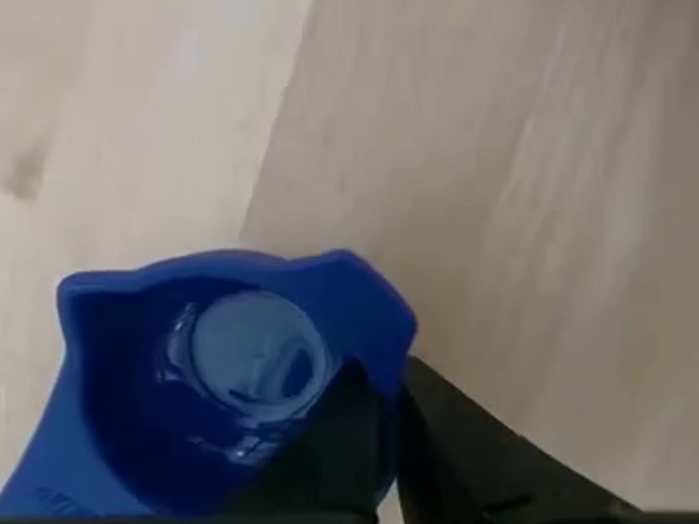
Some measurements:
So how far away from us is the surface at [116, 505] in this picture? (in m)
0.100m.
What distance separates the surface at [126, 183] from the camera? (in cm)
13.2cm.
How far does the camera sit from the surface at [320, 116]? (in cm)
12.8cm.
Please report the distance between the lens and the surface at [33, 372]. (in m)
0.135m.
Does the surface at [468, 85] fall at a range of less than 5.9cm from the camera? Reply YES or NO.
NO.
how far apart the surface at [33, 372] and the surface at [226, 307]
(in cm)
5.4cm.
